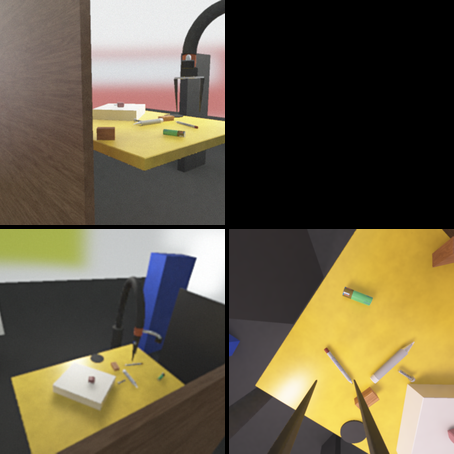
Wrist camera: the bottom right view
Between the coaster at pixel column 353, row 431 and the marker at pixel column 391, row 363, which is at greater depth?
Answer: the coaster
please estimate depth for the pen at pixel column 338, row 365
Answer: 8.0 in
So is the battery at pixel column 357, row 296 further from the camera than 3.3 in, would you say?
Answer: yes
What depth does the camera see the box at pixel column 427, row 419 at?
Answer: 7.4 in
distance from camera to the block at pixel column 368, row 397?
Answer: 8.2 in
